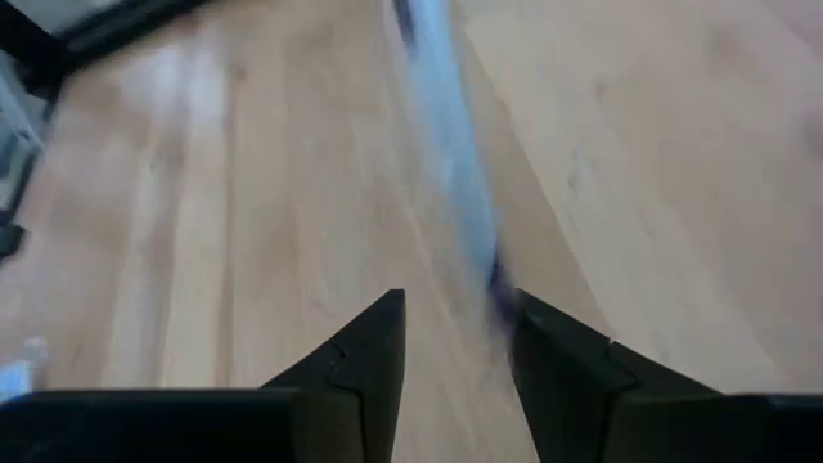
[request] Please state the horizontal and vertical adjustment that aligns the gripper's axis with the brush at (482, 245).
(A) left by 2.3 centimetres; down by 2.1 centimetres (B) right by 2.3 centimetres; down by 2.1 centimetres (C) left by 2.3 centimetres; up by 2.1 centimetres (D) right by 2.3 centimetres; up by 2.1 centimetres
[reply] (B) right by 2.3 centimetres; down by 2.1 centimetres
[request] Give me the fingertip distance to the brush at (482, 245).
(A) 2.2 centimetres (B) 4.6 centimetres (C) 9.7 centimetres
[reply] (C) 9.7 centimetres
